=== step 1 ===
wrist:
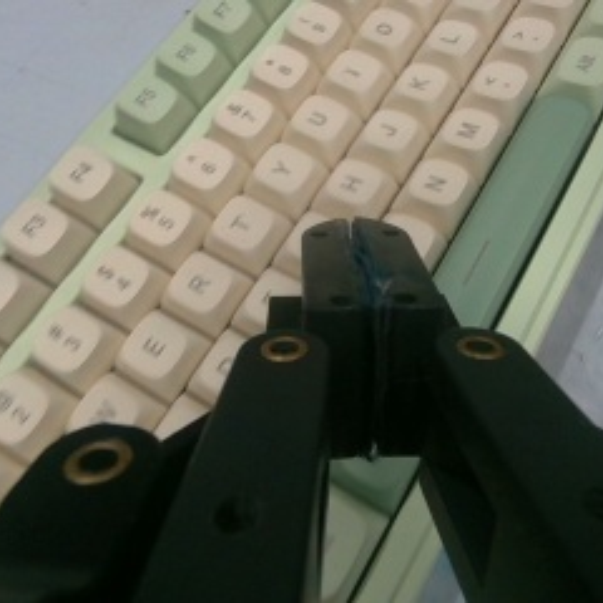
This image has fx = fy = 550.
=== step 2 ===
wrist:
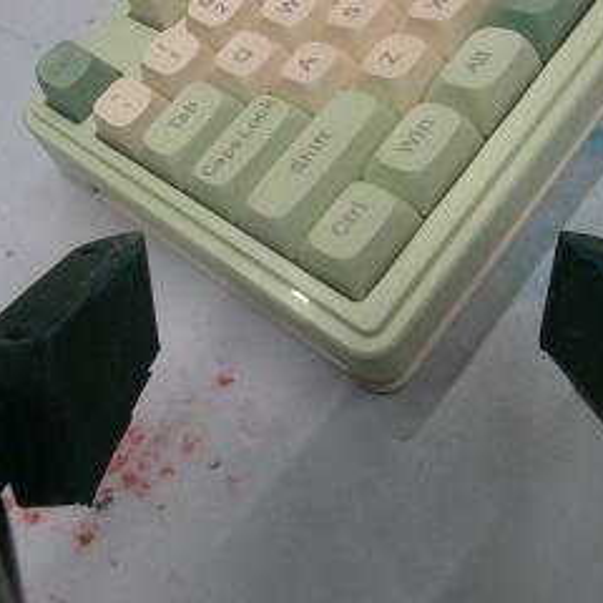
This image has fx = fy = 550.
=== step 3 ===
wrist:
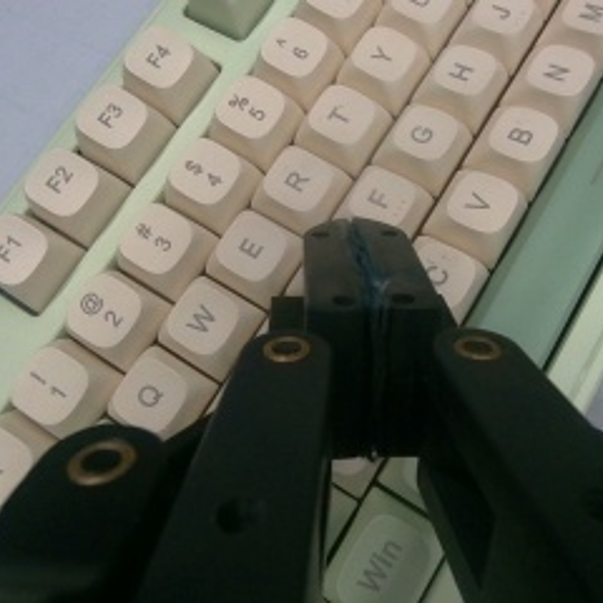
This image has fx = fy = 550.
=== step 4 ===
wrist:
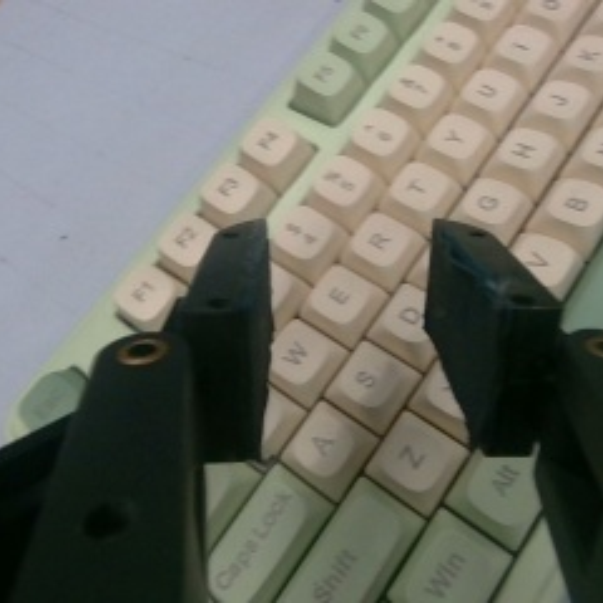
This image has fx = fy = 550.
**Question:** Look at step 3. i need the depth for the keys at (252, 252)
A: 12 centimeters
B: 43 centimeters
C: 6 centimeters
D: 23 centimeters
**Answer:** A

